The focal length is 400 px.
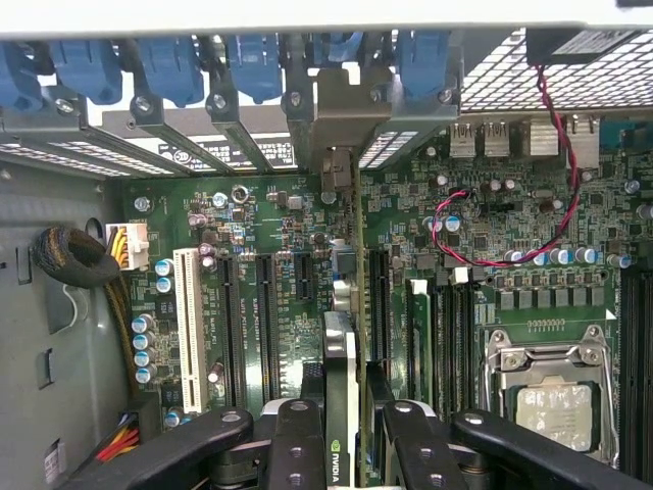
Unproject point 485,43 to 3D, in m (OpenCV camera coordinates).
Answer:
(0.043, -0.056, 0.108)

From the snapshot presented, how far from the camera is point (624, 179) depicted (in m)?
0.22

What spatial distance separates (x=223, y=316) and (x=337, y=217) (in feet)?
0.27

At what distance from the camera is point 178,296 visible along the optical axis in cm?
20.8

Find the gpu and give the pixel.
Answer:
[340, 353]

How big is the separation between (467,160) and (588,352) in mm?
129

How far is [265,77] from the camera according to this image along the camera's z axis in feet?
0.32

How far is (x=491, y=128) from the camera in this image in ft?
0.66

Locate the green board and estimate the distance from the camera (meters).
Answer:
[267,205], 0.217 meters

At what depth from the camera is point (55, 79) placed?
10.4cm

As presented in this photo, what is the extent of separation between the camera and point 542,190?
220 millimetres

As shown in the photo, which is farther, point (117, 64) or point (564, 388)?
point (564, 388)

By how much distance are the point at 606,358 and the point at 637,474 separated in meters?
0.07

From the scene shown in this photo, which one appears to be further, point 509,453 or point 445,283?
point 445,283

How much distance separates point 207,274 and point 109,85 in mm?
131

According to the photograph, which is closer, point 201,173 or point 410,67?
point 410,67

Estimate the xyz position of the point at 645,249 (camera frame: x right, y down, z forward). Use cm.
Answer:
(17.9, 0.0, 22.2)

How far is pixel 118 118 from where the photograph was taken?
0.12 metres

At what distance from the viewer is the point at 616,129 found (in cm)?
21.1
